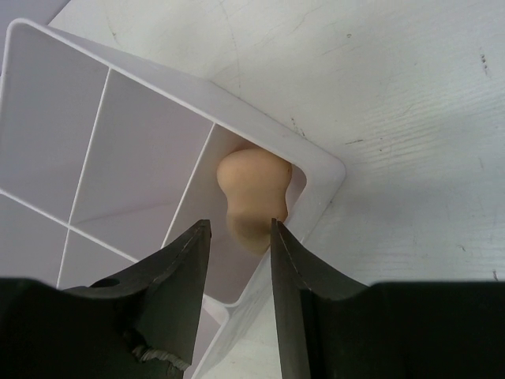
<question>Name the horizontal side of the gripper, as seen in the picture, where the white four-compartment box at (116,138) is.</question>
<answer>Left</answer>
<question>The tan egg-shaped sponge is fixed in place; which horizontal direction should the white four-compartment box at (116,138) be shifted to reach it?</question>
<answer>Right</answer>
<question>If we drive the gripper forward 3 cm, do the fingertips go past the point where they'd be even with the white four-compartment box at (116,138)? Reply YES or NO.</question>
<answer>NO</answer>
